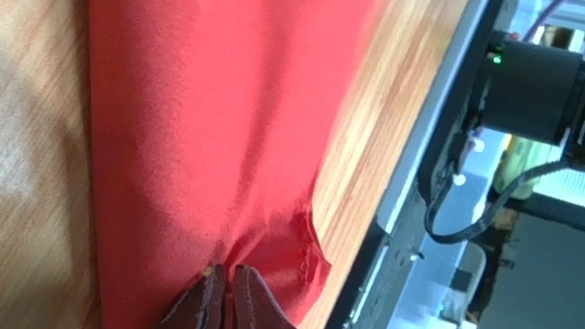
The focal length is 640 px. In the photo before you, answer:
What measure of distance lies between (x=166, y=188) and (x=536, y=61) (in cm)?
37.2

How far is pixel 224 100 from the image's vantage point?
133mm

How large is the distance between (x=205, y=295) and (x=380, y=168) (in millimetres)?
219

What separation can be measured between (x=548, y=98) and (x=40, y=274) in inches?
15.30

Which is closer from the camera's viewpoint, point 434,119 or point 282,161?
point 282,161

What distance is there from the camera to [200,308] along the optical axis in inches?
4.32

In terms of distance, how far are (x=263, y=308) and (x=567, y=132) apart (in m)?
0.373

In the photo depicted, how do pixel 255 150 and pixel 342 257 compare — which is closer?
pixel 255 150

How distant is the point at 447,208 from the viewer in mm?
520

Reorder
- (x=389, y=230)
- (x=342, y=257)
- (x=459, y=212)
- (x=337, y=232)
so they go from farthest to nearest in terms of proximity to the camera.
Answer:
(x=459, y=212) → (x=389, y=230) → (x=342, y=257) → (x=337, y=232)

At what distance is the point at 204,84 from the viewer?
0.403 ft

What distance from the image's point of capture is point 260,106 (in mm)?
154

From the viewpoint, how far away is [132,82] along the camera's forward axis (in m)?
0.107

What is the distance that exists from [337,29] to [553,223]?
4.650 m

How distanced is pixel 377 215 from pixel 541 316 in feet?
13.911

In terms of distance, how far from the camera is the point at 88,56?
0.339ft

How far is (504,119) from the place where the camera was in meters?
0.450

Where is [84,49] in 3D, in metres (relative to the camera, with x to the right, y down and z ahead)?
(-0.034, -0.019, 0.102)

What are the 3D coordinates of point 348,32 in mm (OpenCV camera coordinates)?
(15, -36, 182)

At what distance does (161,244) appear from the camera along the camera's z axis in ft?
0.408

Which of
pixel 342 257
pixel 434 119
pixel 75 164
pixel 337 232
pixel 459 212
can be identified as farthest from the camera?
pixel 459 212

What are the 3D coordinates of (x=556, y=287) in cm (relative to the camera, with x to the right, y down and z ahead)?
(168.4, 79.9, 426.8)

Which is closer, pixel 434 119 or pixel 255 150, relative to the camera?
pixel 255 150
